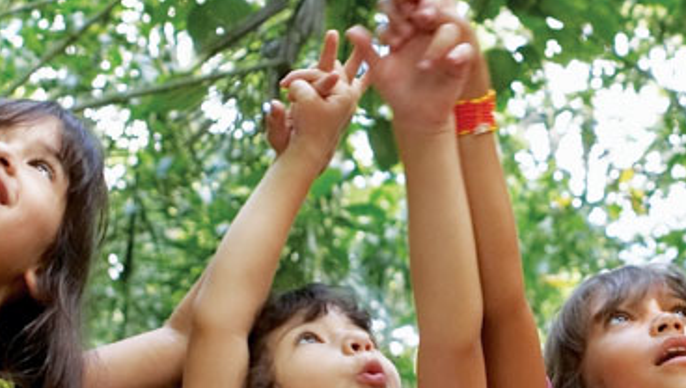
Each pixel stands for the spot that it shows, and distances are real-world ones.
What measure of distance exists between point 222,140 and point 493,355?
1.30m

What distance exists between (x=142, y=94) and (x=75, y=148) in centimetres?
62

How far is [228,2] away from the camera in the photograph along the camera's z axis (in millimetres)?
2326

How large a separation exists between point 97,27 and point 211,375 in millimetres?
1896

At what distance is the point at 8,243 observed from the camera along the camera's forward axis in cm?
150

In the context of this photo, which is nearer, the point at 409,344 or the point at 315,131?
the point at 315,131

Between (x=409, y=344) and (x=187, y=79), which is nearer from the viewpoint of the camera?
(x=187, y=79)

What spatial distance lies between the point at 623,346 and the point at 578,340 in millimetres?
92

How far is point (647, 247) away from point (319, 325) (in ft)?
9.36

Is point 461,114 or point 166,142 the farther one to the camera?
point 166,142

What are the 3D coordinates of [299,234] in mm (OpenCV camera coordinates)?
(-82, 76, 2587)

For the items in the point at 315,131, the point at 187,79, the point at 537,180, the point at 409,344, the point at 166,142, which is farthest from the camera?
the point at 537,180

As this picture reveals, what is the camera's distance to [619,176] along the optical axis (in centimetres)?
461

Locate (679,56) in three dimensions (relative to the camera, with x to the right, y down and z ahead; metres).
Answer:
(1.01, -0.41, 3.96)

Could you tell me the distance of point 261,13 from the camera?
2.39 metres

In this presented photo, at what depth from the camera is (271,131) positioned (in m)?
1.73

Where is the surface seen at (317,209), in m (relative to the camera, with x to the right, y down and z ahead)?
(-0.05, 0.03, 2.70)

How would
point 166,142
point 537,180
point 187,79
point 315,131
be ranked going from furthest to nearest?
point 537,180
point 166,142
point 187,79
point 315,131

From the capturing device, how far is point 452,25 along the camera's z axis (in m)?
1.30

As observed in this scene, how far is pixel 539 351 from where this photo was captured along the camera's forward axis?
1.46m

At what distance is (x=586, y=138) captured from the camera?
4751 mm

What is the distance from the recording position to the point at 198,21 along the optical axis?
2.33 meters

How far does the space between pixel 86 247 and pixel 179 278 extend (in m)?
1.60
